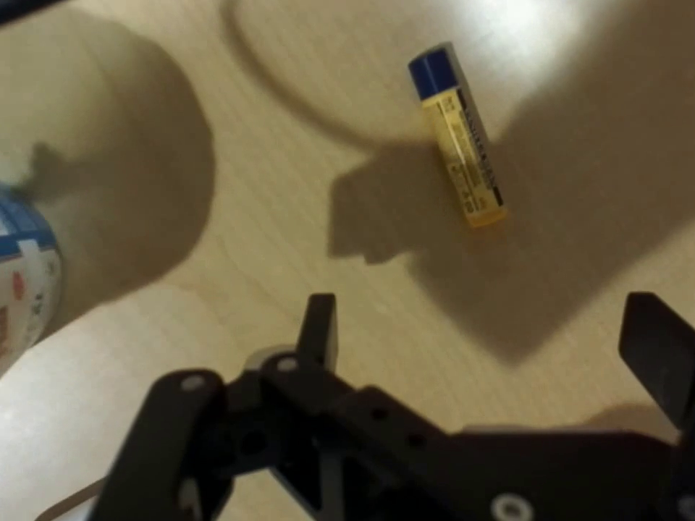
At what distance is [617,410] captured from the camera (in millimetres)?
238

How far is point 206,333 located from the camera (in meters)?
0.20

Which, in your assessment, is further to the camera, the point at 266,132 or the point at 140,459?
the point at 266,132

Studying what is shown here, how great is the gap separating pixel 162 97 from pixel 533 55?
14.4 cm

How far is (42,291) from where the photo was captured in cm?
16.7

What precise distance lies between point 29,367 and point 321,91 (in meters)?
0.14

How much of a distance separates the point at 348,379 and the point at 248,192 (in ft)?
0.27

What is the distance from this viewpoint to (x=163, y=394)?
4.19 inches

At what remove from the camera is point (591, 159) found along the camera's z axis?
221 millimetres

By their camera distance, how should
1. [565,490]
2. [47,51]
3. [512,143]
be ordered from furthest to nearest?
1. [512,143]
2. [47,51]
3. [565,490]

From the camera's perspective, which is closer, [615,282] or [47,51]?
[47,51]

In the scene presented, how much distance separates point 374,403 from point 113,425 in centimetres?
14.5

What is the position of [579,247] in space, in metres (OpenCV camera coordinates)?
(0.101, -0.006, 0.224)

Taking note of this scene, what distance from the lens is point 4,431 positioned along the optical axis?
19.6 cm

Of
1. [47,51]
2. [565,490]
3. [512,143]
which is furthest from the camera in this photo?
[512,143]

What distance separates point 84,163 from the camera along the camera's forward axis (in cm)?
19.0

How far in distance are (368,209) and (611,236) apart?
109 millimetres

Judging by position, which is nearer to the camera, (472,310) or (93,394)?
(93,394)

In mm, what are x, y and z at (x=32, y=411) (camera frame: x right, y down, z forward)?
(-112, 54, 197)

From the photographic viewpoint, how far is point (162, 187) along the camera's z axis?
19.5cm

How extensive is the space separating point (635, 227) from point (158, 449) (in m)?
0.21

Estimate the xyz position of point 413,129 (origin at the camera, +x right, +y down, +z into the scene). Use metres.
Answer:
(0.026, -0.051, 0.207)

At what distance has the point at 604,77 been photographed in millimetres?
217
